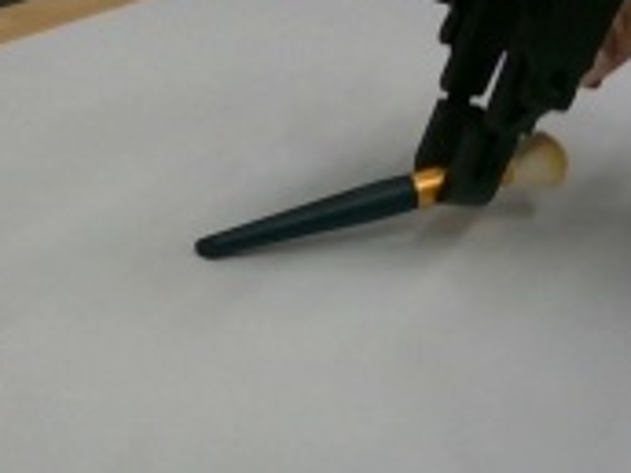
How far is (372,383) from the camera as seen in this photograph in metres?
0.29

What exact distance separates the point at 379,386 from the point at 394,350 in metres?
0.02

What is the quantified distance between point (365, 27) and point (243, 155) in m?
0.23

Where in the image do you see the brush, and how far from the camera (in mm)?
(321, 214), 350 mm

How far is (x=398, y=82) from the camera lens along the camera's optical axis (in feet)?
1.70

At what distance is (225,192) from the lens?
389mm

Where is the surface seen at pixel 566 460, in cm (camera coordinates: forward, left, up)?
(27.5, -8.5, -7.6)

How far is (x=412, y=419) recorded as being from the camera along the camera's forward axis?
282 mm

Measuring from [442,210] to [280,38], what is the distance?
0.740 feet

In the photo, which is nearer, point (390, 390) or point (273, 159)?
point (390, 390)

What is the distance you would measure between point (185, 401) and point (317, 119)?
23.1 centimetres

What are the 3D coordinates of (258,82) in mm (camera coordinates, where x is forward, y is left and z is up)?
(497, 36, 97)

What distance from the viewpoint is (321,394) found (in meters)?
0.29

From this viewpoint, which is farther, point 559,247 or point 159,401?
point 559,247

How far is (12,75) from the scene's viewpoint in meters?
0.47

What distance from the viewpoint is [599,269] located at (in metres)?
0.37

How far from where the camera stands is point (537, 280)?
359 millimetres

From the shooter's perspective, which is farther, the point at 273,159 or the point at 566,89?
the point at 273,159
